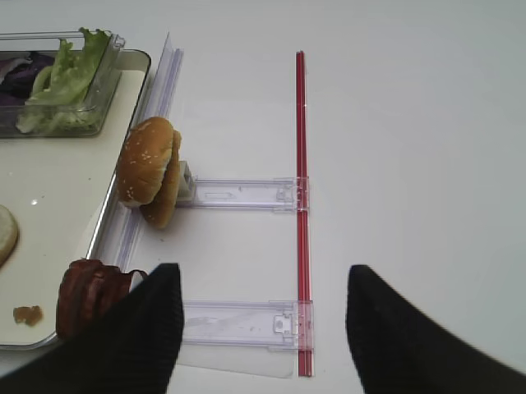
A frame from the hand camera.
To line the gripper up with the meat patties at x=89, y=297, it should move 4.7 inches left and 4.2 inches down.
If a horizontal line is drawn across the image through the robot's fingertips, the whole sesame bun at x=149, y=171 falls above it.
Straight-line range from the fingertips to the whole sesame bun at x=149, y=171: 8.6 inches.
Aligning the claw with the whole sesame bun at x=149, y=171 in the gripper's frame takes 3.5 inches left and 1.6 inches down.
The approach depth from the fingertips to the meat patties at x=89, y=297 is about 4.9 inches.
